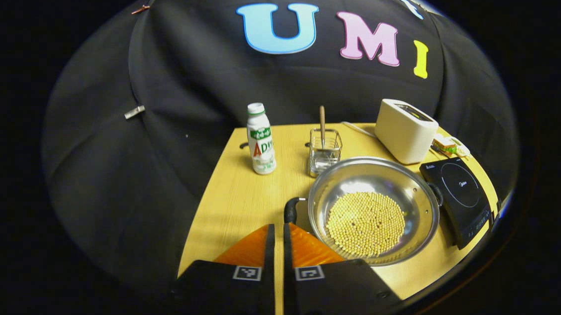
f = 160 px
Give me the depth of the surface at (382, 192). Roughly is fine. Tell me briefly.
Measured from the camera, the surface at (382, 192) is 31cm away.
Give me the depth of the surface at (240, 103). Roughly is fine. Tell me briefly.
Measured from the camera, the surface at (240, 103) is 61cm away.
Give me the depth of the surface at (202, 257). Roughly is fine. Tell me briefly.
Measured from the camera, the surface at (202, 257) is 21cm away.
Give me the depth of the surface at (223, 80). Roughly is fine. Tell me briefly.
Measured from the camera, the surface at (223, 80) is 54cm away.
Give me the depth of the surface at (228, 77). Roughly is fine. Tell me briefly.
Measured from the camera, the surface at (228, 77) is 53cm away.
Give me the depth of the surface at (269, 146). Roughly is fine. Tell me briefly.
Measured from the camera, the surface at (269, 146) is 36cm away.
